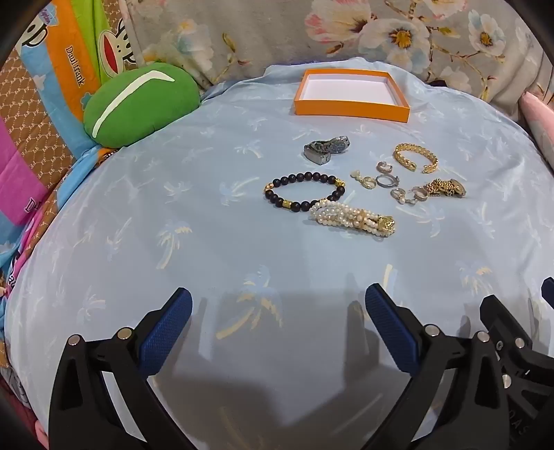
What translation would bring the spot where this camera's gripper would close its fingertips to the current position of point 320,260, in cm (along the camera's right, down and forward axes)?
(3.0, -1.0, 1.6)

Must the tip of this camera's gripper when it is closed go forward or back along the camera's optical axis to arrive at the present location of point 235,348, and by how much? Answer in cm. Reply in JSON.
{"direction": "back", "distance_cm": 1.9}

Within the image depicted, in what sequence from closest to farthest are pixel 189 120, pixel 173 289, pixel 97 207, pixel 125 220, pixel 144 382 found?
pixel 144 382
pixel 173 289
pixel 125 220
pixel 97 207
pixel 189 120

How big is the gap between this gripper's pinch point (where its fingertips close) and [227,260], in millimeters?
46

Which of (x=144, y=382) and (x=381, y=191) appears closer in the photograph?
(x=144, y=382)

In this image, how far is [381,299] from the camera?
9.3 cm

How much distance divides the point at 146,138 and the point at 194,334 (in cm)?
48.9

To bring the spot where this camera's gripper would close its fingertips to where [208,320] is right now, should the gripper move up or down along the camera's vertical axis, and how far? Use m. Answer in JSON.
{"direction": "down", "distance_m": 0.028}

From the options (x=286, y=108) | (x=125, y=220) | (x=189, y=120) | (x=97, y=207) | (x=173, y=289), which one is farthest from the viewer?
(x=189, y=120)

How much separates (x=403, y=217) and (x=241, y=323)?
15.1 cm

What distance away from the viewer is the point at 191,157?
288 millimetres

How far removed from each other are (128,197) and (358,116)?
386 millimetres

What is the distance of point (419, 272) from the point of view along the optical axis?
125 mm

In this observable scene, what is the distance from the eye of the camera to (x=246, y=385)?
9.6 cm

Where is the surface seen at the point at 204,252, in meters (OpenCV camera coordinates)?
(-0.059, 0.022, 0.165)

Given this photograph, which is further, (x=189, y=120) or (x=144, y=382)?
(x=189, y=120)

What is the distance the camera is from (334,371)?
0.10 metres

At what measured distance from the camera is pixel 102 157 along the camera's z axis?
1.322 ft

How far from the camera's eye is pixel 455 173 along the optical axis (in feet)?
0.63

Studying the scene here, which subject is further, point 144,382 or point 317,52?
point 317,52

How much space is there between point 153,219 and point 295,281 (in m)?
0.17

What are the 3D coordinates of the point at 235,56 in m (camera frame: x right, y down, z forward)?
(-0.120, -0.483, 0.463)

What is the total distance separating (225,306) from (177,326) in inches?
1.67

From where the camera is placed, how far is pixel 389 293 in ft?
0.40

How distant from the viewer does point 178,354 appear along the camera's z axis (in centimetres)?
11.0

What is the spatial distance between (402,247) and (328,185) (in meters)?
0.09

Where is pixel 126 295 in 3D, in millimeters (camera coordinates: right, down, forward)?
(-131, 61, 144)
